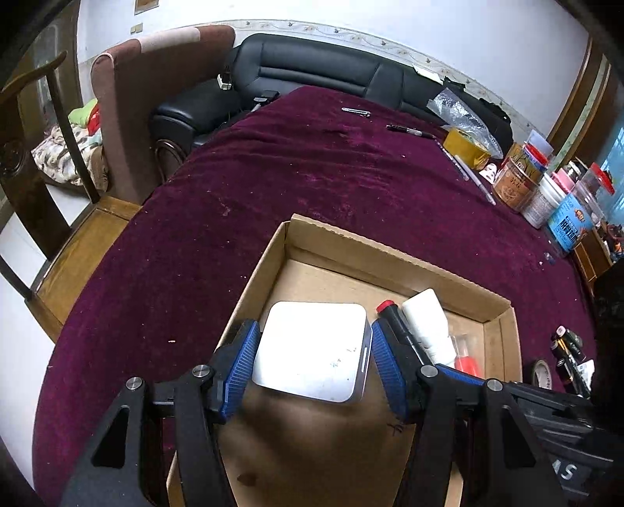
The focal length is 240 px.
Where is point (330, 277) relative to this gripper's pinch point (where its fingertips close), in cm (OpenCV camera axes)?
(1.2, -2.5, 4.1)

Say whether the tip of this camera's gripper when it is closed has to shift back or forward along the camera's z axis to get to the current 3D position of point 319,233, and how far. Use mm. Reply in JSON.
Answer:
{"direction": "forward", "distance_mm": 22}

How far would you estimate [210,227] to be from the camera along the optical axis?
17.2 cm

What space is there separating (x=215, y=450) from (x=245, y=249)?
14.2cm

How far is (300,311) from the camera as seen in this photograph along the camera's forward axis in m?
0.119

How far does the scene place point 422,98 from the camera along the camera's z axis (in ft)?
3.131

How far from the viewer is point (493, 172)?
0.388 meters

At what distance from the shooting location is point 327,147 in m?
0.275

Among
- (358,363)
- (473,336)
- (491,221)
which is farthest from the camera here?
(491,221)

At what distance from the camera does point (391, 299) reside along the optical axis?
17.0 cm

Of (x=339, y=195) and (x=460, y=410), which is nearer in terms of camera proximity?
(x=460, y=410)

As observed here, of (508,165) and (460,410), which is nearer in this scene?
(460,410)

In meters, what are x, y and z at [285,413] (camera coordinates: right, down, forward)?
(-0.015, 0.083, 0.114)

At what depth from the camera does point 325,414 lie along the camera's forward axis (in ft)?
0.385

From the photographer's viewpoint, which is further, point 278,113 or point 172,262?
point 278,113

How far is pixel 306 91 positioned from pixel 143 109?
0.857m

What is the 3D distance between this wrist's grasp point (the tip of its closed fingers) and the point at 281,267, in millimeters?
55

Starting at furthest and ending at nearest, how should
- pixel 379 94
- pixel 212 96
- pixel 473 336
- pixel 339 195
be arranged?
pixel 379 94 → pixel 212 96 → pixel 339 195 → pixel 473 336

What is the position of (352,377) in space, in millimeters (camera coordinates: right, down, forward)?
(17, 50, 96)

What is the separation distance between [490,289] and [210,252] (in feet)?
0.891

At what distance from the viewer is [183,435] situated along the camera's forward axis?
44mm

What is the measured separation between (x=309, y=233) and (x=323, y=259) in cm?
2.4

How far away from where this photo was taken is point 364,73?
3.070ft

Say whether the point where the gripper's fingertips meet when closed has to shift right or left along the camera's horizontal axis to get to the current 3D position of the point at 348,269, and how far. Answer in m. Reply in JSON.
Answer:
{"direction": "right", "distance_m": 0.025}

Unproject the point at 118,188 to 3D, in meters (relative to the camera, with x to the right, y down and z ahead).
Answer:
(-1.022, -0.395, 0.899)

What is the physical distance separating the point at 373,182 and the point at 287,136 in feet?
0.396

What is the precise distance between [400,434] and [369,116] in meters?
0.484
